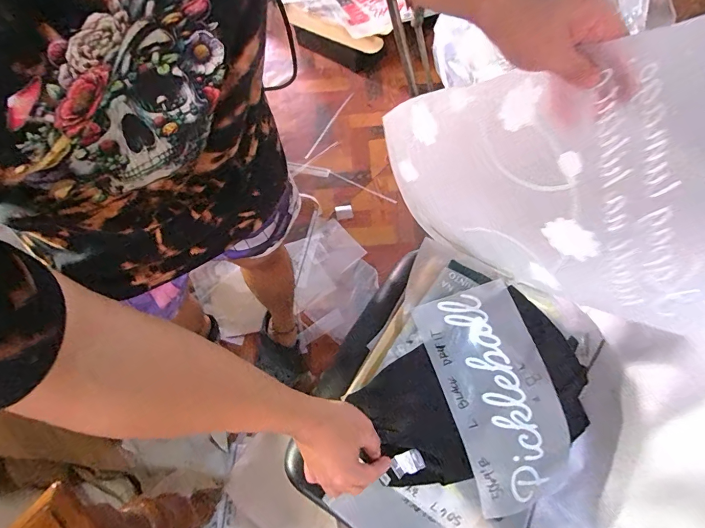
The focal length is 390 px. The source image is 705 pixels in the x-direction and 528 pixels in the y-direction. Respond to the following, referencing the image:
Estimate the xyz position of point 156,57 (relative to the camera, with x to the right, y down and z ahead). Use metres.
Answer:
(-0.126, -0.132, 0.245)

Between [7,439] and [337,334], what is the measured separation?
2.491 ft

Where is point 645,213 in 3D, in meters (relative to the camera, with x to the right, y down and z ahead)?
(0.275, -0.048, 0.372)

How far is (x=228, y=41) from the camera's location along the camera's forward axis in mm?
267

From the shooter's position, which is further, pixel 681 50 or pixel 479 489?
pixel 479 489

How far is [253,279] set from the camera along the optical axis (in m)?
0.89

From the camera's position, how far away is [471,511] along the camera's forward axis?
495 millimetres

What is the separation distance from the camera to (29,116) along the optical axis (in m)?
0.18

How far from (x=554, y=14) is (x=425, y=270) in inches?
14.32

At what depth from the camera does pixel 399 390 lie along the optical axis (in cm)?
52.1

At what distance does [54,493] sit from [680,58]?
80.8cm

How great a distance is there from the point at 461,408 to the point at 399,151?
38.9 cm

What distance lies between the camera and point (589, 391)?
1.898 feet

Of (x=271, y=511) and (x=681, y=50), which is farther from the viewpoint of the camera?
(x=271, y=511)

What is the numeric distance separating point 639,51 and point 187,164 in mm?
390

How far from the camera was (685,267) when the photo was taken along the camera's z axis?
0.36 metres

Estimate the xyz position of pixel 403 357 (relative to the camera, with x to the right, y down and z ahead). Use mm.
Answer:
(70, 130, 539)

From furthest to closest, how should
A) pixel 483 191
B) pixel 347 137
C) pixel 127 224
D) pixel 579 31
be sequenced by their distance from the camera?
pixel 347 137 > pixel 483 191 > pixel 127 224 > pixel 579 31

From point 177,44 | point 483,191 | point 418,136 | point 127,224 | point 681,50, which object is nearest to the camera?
point 177,44

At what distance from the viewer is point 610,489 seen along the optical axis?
499mm

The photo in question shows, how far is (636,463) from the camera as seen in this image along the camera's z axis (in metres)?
0.49

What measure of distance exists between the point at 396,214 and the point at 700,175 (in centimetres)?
101.3

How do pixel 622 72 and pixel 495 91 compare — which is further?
pixel 495 91
